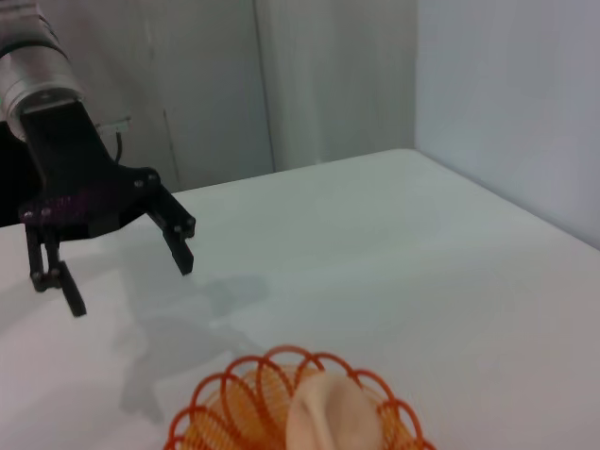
### Which has more distance from the camera: the point at (407, 34) or the point at (541, 257)?
the point at (407, 34)

### Which of the point at (512, 421) and the point at (577, 38) is at the greater distance from the camera?
the point at (577, 38)

### Checking: how far is the point at (229, 64) from my camera right now? Measure in centimeters.
153.5 centimetres

### What is the depth value of the point at (208, 96)? Measure in centimeters.
155.8 centimetres

